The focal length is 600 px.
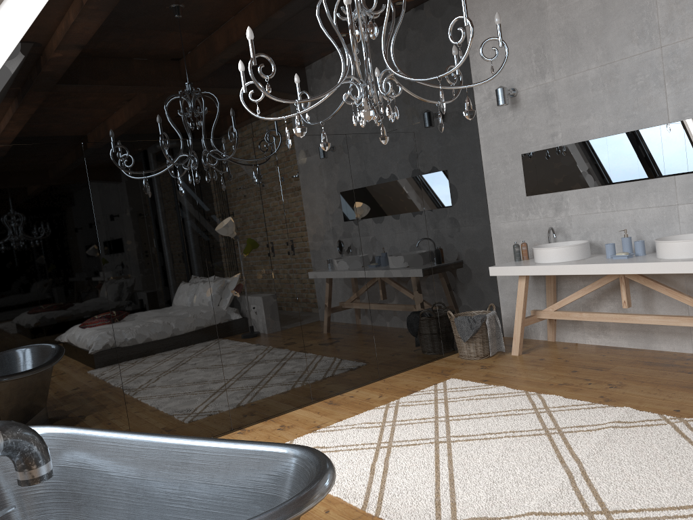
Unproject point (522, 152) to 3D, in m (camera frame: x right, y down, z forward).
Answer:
(1.56, -0.95, 5.34)

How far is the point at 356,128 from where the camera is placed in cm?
482

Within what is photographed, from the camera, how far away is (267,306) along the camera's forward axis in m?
4.29

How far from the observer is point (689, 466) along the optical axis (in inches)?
106

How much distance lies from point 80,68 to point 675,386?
4154 mm

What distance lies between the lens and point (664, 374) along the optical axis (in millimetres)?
4053

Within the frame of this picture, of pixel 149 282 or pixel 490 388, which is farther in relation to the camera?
pixel 490 388

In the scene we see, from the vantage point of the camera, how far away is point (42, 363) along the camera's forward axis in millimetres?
3421

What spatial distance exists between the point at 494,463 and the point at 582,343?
2504 mm

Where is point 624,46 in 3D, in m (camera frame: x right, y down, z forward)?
(2.08, -1.59, 4.48)

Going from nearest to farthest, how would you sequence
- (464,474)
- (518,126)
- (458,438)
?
(464,474) → (458,438) → (518,126)

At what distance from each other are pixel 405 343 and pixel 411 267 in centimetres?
64

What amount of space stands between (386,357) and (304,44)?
255 cm

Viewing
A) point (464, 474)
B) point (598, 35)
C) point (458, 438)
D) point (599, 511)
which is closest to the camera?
point (599, 511)

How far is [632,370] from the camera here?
422 centimetres

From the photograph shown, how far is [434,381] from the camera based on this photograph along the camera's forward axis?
4.64 metres

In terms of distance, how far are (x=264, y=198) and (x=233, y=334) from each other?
983 mm

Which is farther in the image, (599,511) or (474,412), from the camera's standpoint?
(474,412)

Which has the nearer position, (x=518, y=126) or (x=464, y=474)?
(x=464, y=474)

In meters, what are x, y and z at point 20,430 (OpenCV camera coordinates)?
(-0.94, 0.49, 1.73)

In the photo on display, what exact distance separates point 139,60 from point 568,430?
3.39 meters

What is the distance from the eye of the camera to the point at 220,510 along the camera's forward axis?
221 centimetres

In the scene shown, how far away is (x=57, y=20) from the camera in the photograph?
3525mm
